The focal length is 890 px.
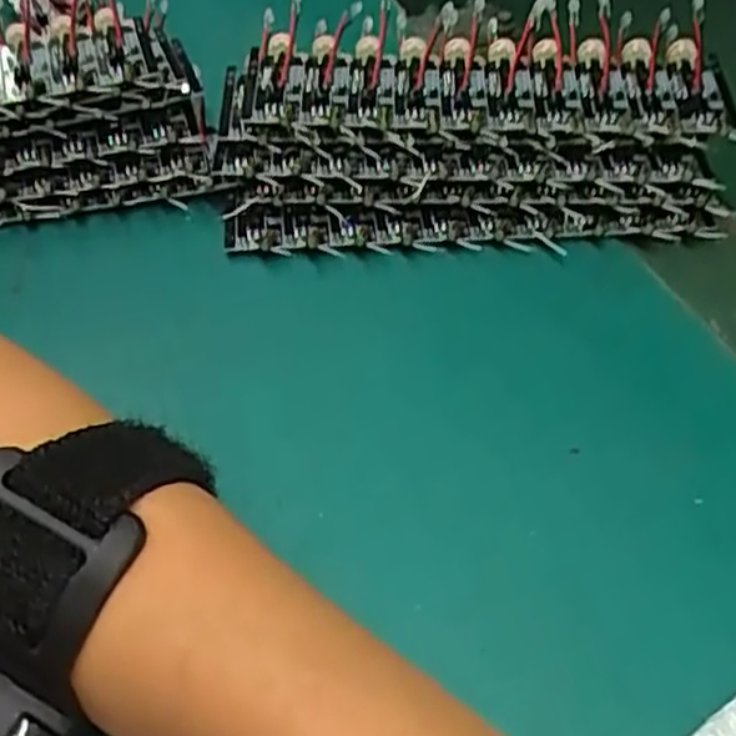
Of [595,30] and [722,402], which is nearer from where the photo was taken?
[722,402]

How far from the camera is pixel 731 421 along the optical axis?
0.25 meters

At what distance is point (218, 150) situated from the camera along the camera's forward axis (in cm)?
30.2

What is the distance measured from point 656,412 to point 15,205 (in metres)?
0.22

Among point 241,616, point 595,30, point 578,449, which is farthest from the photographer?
point 595,30

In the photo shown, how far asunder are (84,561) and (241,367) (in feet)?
0.44

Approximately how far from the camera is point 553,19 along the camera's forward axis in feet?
1.10

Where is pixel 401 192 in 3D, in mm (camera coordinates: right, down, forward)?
(11, -59, 302)

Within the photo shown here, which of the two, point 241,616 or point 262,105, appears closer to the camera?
point 241,616

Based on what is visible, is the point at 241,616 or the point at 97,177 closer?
the point at 241,616

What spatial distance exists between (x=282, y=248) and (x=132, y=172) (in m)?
0.06

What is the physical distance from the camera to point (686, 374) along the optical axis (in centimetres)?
26.5

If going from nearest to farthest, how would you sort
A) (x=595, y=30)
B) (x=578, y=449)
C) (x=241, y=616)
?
(x=241, y=616) < (x=578, y=449) < (x=595, y=30)

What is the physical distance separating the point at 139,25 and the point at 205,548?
0.23 meters

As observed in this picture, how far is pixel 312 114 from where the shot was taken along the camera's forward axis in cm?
30.0

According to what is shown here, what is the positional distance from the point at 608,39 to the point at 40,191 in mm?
207

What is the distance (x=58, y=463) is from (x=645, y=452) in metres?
0.16

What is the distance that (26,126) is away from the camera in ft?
0.97

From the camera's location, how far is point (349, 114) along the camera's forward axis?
303 mm

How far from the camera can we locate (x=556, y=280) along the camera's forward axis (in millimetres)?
291

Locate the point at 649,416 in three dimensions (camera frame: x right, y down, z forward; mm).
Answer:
(78, 14, 252)

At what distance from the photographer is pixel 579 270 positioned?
0.30 meters

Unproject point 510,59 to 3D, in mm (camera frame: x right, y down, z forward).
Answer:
(50, -110, 323)
